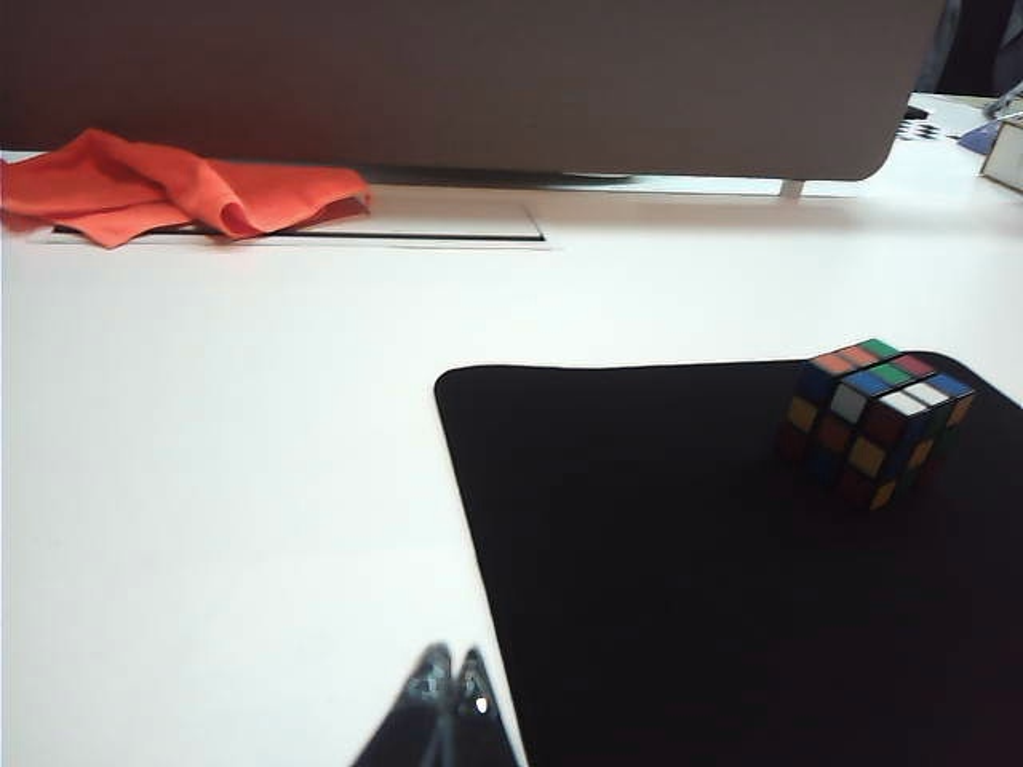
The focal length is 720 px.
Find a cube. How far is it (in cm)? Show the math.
Location: (871, 424)
Endpoints: (795, 387), (944, 461)
Size in the image = √((944 − 795)² + (461 − 387)²) = 166 px
Real size ≈ 8.3 cm
Distance from the camera = focal length × real size ÷ size in the image = 720 × 8.3 ÷ 166 = 36.0 cm
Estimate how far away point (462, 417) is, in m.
0.388
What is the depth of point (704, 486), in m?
0.358
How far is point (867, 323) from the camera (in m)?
0.550
